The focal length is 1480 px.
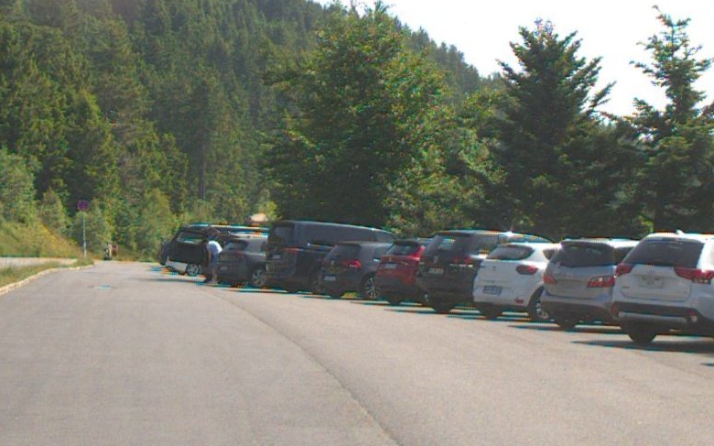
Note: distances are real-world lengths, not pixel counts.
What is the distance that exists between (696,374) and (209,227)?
31.7m

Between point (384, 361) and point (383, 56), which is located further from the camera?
point (383, 56)

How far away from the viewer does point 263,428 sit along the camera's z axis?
11.0 meters

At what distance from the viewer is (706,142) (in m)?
41.0

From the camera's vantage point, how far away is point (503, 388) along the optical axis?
14378mm

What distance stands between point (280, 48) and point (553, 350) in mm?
42296

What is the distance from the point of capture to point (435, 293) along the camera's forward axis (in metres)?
31.8

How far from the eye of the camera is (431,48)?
52.6 m

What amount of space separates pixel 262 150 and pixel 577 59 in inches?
785

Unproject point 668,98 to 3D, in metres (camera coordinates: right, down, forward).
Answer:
(8.99, -3.42, 42.78)

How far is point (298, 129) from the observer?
58.3 meters

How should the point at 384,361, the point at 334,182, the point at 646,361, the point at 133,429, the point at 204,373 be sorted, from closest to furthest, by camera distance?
the point at 133,429 < the point at 204,373 < the point at 384,361 < the point at 646,361 < the point at 334,182

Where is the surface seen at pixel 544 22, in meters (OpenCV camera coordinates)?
(6.51, -6.66, 51.56)

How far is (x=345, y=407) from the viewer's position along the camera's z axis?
40.7 ft

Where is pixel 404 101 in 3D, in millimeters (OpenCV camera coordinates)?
(1624, -4033, 51480)

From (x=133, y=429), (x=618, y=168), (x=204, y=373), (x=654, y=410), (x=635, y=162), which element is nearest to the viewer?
(x=133, y=429)

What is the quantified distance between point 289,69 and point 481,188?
52.6ft

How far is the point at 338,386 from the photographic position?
45.7ft

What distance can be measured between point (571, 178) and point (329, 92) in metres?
12.2

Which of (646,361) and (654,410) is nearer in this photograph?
(654,410)

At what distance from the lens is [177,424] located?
11.1 metres

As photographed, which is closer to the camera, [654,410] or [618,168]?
[654,410]

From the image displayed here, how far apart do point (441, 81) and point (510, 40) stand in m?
5.60
